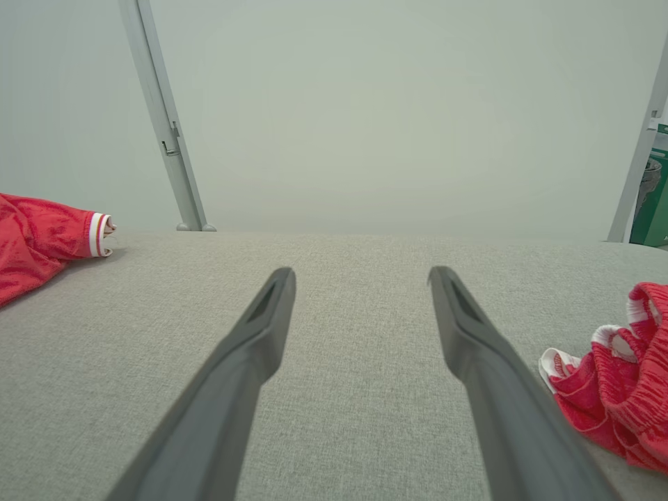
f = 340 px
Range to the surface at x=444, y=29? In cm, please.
~56.0 cm
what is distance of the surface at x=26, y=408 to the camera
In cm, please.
~25.4 cm
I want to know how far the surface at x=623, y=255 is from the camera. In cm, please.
~37.3 cm
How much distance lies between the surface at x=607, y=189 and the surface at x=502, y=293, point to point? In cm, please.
~47.2 cm
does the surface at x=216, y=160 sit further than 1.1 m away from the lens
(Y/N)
N
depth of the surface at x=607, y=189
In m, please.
~0.605 m
